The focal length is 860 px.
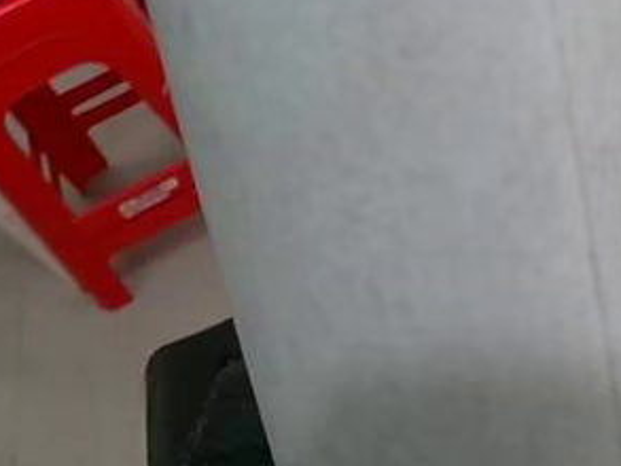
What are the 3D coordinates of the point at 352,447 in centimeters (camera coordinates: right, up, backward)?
(0.3, -1.4, -5.5)

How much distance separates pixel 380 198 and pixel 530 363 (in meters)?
0.013

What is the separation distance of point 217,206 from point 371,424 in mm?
18

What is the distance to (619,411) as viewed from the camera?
5.2 centimetres

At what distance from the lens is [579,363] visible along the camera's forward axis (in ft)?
0.167

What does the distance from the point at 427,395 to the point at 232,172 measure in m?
0.019

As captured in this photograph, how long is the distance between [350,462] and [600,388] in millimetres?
16

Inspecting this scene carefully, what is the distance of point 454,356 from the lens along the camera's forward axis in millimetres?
51

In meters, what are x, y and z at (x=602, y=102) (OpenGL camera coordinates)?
(0.017, 0.008, -0.050)

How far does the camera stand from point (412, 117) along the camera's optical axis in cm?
4.9

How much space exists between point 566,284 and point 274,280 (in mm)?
18

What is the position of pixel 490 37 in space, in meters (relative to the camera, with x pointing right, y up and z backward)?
(0.010, 0.011, -0.048)

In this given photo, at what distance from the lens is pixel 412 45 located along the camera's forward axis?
4.8cm

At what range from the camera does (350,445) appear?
55mm

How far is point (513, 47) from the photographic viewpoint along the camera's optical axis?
1.90 inches

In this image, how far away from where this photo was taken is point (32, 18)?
1.064 meters

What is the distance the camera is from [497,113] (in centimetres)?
4.8
